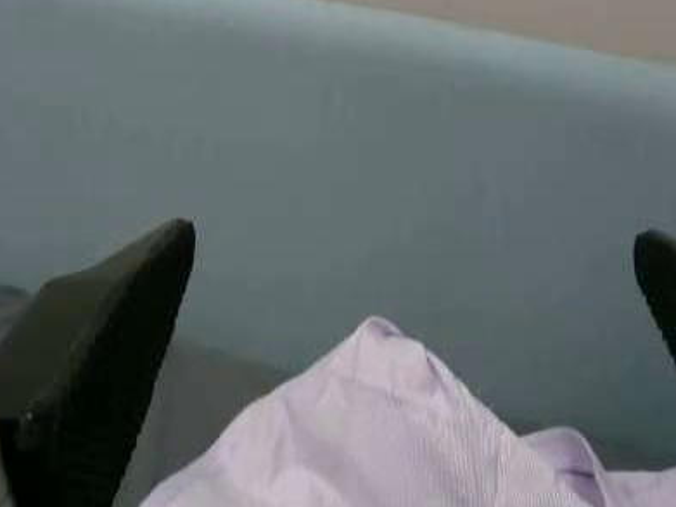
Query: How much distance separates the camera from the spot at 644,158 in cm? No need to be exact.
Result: Approx. 43 centimeters
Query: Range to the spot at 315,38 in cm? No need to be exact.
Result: Approx. 46 centimeters
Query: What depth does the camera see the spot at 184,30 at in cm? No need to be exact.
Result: Approx. 48 centimeters
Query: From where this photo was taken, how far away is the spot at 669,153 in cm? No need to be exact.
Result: Approx. 42 centimeters
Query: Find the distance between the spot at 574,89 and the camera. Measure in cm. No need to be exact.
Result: Approx. 43 centimeters
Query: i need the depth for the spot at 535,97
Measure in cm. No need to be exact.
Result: Approx. 44 centimeters
